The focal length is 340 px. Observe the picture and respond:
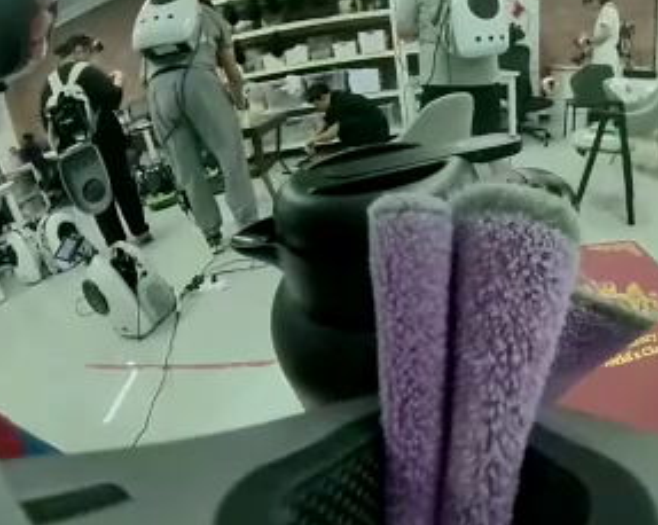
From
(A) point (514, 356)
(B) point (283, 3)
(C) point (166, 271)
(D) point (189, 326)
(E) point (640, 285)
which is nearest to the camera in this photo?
(A) point (514, 356)

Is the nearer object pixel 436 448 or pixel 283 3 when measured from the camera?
pixel 436 448

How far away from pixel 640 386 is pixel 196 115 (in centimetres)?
216.5

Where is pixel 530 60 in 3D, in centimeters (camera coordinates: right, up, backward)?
(204.3, 220.3, -289.3)

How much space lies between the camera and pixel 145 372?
150.2 cm

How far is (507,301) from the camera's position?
0.06m

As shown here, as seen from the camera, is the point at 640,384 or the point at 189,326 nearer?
the point at 640,384

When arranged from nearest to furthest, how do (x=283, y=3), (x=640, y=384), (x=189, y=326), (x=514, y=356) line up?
1. (x=514, y=356)
2. (x=640, y=384)
3. (x=189, y=326)
4. (x=283, y=3)

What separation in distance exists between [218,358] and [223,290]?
0.52m

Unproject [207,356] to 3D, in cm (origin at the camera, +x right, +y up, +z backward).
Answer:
(-51.6, -38.9, -149.8)

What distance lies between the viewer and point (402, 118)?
3626 millimetres

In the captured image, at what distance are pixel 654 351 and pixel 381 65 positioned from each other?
3.97 metres

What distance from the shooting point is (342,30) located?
11.057 feet

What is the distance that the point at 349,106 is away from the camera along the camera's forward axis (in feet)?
10.27

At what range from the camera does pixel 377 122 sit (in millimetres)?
3152

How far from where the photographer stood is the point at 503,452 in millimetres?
62

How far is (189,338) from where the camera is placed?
1636 mm

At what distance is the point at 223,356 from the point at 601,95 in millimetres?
3431

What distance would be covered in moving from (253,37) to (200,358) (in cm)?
344.4

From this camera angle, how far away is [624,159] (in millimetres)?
1224

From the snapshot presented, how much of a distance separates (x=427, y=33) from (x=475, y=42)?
11.58 inches

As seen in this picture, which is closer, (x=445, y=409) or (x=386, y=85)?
(x=445, y=409)

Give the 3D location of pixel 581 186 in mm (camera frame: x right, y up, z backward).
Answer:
(1306, 393, -1460)
